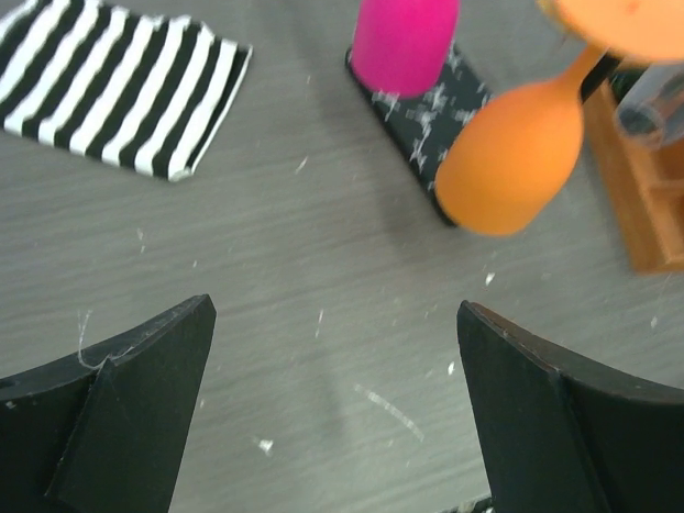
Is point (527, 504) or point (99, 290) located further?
point (99, 290)

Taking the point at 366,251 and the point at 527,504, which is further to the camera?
the point at 366,251

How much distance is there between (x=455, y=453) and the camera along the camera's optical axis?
396 mm

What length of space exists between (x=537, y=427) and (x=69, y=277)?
17.79 inches

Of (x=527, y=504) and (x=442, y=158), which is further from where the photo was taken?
(x=442, y=158)

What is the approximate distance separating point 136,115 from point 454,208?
0.372 meters

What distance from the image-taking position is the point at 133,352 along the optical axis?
0.303 ft

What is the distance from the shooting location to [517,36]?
0.587m

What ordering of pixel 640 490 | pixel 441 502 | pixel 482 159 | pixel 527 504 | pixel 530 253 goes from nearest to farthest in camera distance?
pixel 640 490, pixel 527 504, pixel 482 159, pixel 441 502, pixel 530 253

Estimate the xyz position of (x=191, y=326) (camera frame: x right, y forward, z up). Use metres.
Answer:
(-0.044, 0.127, -0.021)

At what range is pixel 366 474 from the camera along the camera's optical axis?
38.3 cm

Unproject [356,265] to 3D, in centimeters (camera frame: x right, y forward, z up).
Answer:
(1.6, 45.1, -0.9)

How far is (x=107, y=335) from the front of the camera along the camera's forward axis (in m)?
0.404

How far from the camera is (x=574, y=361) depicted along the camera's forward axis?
91 millimetres

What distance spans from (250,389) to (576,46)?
61.4 centimetres

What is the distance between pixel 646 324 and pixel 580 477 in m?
0.479

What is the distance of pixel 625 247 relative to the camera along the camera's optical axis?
487mm

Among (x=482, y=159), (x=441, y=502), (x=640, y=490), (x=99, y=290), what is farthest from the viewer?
(x=99, y=290)

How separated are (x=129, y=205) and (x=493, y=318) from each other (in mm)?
430

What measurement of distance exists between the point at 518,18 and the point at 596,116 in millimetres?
194

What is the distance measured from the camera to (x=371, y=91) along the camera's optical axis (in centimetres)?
50.9

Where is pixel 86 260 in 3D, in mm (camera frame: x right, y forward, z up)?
(-255, 426, -4)

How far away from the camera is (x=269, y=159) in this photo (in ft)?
1.592
